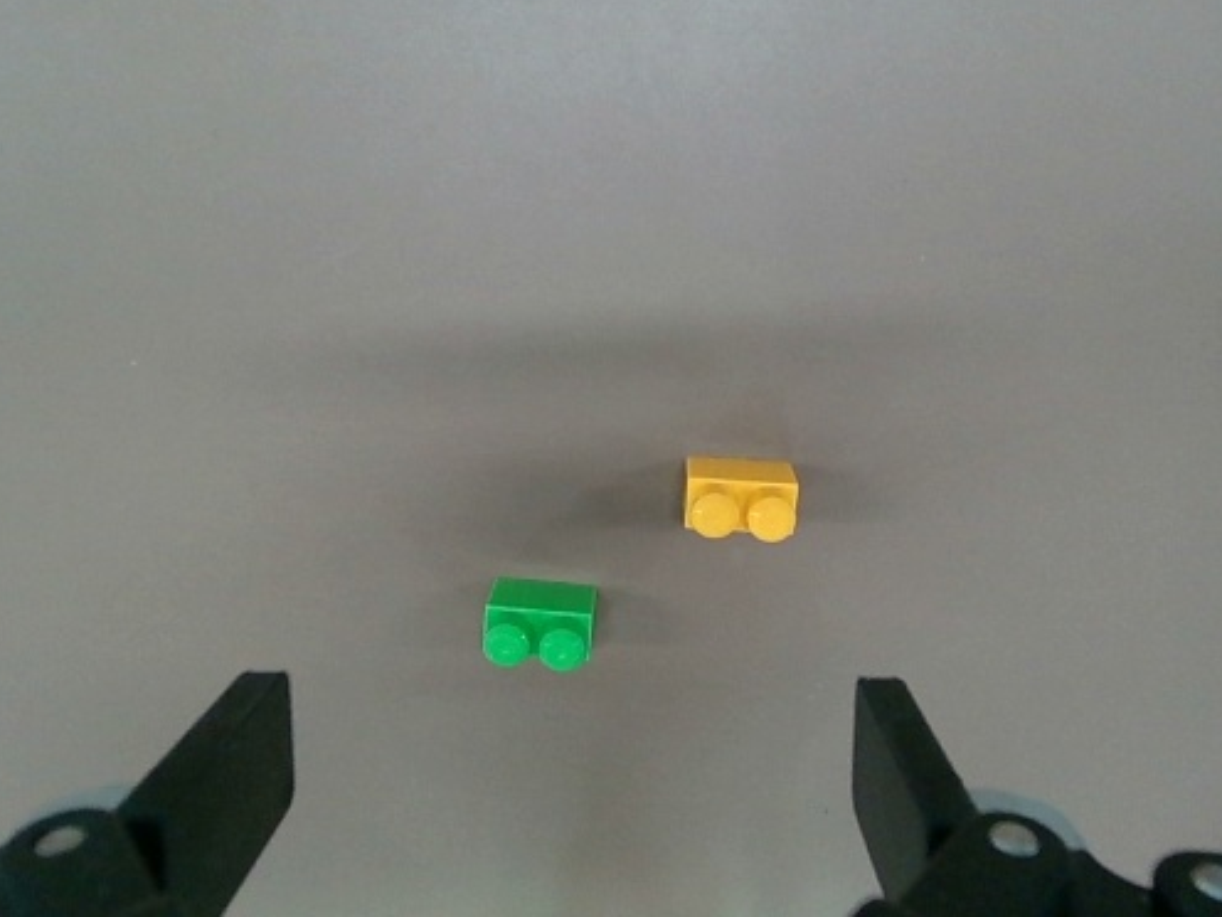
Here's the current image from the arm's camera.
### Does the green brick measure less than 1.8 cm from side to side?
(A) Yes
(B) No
B

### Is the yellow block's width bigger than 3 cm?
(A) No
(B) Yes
B

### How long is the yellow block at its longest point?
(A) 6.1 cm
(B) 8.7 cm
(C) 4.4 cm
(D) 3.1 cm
A

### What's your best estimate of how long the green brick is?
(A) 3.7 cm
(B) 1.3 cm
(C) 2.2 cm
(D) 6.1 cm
D

